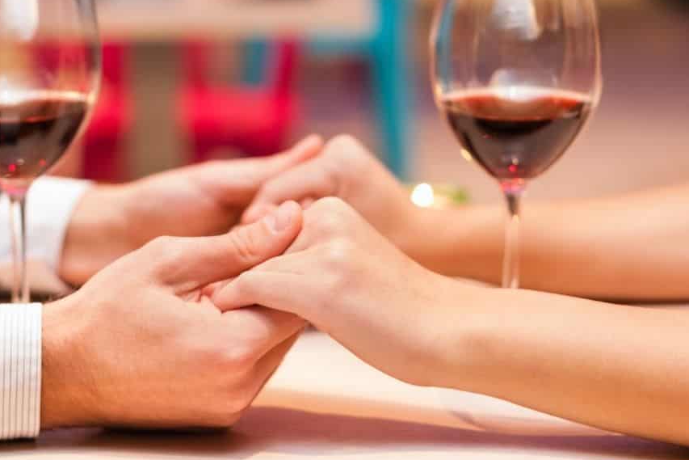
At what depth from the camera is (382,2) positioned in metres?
3.89

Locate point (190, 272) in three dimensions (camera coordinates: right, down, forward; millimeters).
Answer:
(-95, 26, 873)

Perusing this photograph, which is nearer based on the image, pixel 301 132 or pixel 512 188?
pixel 512 188

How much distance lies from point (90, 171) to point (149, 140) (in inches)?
14.2

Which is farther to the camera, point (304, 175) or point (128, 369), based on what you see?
point (304, 175)

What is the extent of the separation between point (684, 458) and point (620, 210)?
38 centimetres

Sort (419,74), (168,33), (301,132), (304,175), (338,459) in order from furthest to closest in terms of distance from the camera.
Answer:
(419,74)
(301,132)
(168,33)
(304,175)
(338,459)

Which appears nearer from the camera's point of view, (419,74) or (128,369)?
(128,369)

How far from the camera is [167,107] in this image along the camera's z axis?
3.74m

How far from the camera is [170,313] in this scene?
2.78 feet

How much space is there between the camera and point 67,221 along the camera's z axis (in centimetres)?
120

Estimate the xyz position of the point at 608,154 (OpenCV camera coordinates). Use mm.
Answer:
(903, -258, 4877)

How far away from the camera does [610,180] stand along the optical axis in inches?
178

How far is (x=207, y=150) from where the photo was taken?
3185 millimetres

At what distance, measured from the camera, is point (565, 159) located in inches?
189

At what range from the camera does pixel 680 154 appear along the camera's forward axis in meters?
4.85

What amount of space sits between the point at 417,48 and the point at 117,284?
21.1 ft

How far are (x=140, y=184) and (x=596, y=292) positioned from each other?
1.28 feet

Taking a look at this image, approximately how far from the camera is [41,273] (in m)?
1.13

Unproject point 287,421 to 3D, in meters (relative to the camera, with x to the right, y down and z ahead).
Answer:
(-0.04, 0.12, 0.89)

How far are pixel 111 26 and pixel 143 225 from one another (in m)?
1.72

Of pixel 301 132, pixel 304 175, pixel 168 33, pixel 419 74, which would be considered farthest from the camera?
pixel 419 74

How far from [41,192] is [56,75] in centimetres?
33
